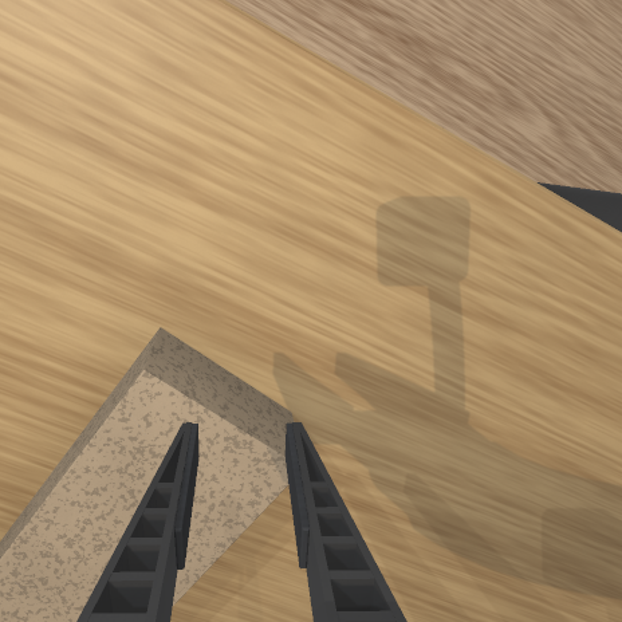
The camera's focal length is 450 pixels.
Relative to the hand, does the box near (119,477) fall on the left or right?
Left.
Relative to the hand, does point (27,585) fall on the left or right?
Left.
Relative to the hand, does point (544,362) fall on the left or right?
Right.
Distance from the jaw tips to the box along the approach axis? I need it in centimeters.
6.4 centimetres.
